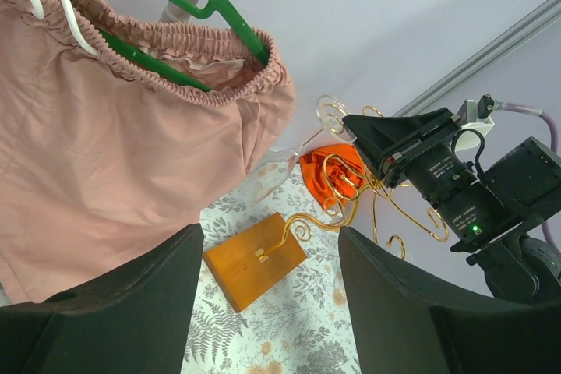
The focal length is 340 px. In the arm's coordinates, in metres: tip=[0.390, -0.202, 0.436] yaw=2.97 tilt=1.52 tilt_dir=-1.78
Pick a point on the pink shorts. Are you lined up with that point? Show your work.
Pink shorts: at (94, 151)
Going straight down, the gripper lands at: (77, 364)
Offset right in the picture ≈ -0.077 m, after correcting for the viewing angle (in raw pixels, the point is right of the landing spot)
Offset up in the picture ≈ 0.159 m
Picture right, in the arm's axes = (cos(yaw), sin(yaw)) = (cos(2.97), sin(2.97)) = (-0.985, 0.171)
Picture up, in the arm's axes = (-sin(yaw), cos(yaw)) = (-0.171, -0.985)
Move = offset right × picture right + offset up × picture up = -0.077 × (-0.985, 0.171) + 0.159 × (-0.171, -0.985) = (0.049, -0.170) m
Goal = tip + move = (0.390, -0.202) + (0.049, -0.170) = (0.439, -0.372) m
Distance to move = √(0.049² + (-0.170)²) = 0.177 m
Lined up (within 0.02 m)? 0.177 ≥ 0.02, so no
